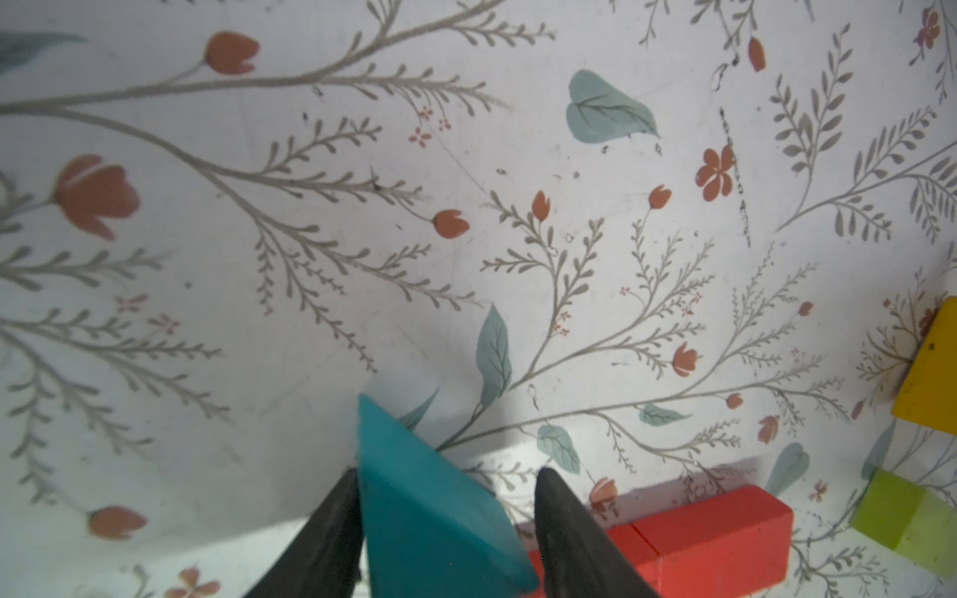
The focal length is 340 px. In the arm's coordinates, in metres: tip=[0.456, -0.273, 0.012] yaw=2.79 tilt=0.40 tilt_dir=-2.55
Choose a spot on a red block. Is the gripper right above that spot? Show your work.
Red block: pixel (719, 540)
Spot straight below the gripper: (452, 474)
Error right in the image ≈ 0.091 m
Error up in the image ≈ -0.031 m
Image right, in the arm's axes = (cos(yaw), sin(yaw)) = (cos(2.79), sin(2.79)) = (-0.939, 0.344)
Image up, in the arm's axes = (-sin(yaw), cos(yaw)) = (-0.344, -0.939)
Move = error right * image right + error up * image up = 0.091 * (-0.939, 0.344) + (-0.031) * (-0.344, -0.939) = (-0.075, 0.060) m
Target = tip + move = (0.456, -0.273) + (-0.075, 0.060) = (0.381, -0.213) m
Length of the move = sqrt((-0.075)^2 + 0.060^2) = 0.096 m
Lined up (within 0.02 m)? 0.096 >= 0.02, so no
